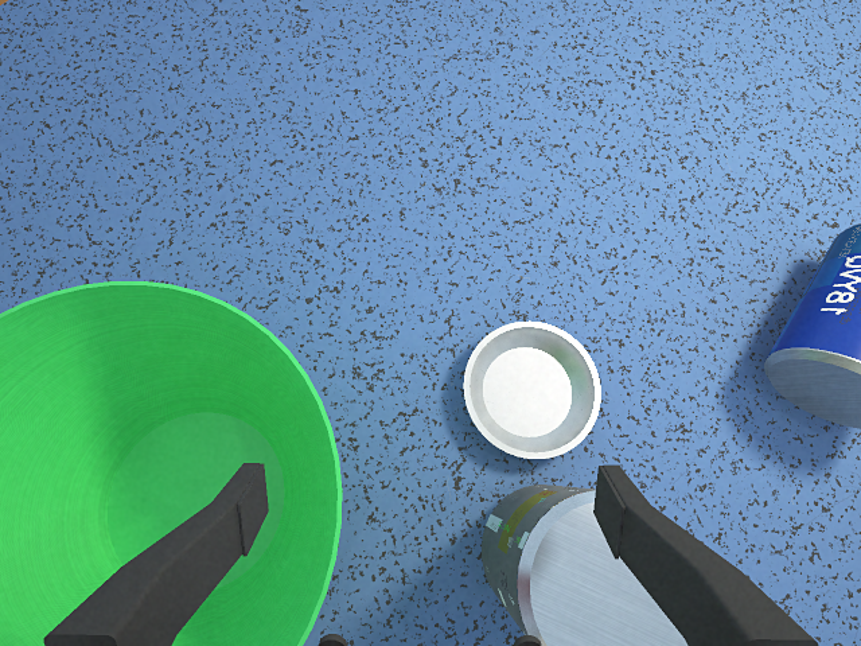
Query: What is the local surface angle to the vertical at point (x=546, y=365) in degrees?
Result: 90
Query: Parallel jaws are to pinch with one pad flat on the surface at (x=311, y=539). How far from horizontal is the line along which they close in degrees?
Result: 25
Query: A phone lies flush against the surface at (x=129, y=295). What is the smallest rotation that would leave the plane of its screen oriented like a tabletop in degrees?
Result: 81
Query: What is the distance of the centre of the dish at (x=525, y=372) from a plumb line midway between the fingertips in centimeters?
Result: 8.7
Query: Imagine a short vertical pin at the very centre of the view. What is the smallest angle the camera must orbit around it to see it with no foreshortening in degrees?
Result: 74
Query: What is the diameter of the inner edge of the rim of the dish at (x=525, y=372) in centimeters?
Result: 7.7
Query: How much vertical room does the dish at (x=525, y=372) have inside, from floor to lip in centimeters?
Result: 1.4
